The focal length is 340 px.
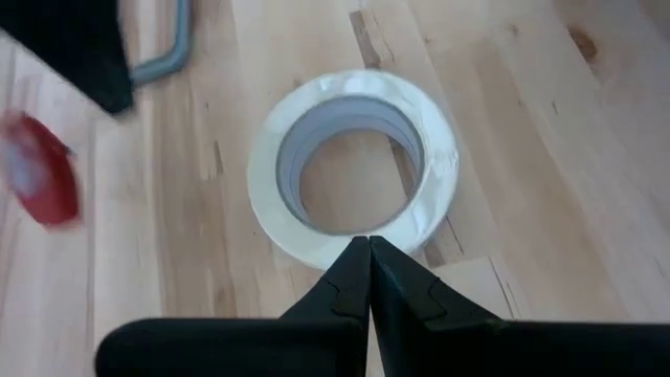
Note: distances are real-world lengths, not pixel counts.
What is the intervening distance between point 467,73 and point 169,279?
0.785 feet

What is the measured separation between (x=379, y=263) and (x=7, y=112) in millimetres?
380

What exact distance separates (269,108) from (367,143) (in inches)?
3.09

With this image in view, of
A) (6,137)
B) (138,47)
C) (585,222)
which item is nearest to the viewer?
(6,137)

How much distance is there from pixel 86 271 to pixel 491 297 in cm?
26.6

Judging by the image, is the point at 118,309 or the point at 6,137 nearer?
the point at 6,137

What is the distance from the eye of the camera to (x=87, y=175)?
0.855 ft

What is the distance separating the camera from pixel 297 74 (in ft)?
0.817

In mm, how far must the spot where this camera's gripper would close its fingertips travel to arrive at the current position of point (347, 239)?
61

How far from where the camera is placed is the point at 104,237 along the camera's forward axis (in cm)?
24.1

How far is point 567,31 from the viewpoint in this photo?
217 mm

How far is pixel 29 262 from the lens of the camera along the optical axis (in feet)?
0.811

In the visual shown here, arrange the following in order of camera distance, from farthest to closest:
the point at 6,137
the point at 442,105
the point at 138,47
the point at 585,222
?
the point at 138,47, the point at 442,105, the point at 585,222, the point at 6,137

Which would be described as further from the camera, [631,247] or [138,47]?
[138,47]

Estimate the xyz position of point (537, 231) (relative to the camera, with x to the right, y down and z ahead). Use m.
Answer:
(0.112, 0.023, 0.187)

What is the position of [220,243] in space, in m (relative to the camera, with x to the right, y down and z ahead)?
(-0.077, 0.035, 0.222)

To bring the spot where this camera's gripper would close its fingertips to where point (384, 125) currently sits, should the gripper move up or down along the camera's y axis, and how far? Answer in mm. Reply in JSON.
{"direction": "up", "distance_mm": 58}

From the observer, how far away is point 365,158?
0.720ft

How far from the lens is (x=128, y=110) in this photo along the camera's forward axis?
16.6 centimetres

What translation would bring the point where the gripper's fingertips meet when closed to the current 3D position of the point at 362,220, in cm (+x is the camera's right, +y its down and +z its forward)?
(0.5, 0.0, 9.9)

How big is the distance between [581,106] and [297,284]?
0.664ft

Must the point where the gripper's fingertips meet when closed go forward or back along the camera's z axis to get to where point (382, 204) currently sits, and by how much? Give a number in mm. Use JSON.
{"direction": "forward", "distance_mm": 99}

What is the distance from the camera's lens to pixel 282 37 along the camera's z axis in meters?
0.262

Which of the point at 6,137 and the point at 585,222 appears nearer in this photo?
the point at 6,137

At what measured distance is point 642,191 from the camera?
0.182 meters

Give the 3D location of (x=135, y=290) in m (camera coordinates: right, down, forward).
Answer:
(-0.134, 0.067, 0.224)

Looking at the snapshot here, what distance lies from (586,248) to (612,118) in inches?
3.16
